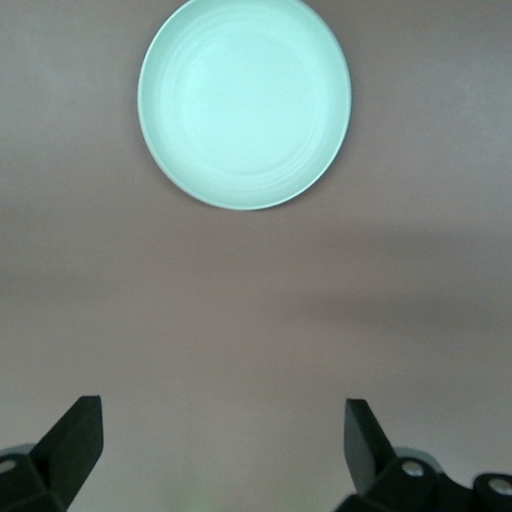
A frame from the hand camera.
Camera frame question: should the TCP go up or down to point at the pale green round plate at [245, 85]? Up, in its own frame.
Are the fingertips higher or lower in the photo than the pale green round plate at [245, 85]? The fingertips are lower in the photo.
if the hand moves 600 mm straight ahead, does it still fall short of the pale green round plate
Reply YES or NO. NO.
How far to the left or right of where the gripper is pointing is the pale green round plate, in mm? For the pale green round plate: 4 mm right.
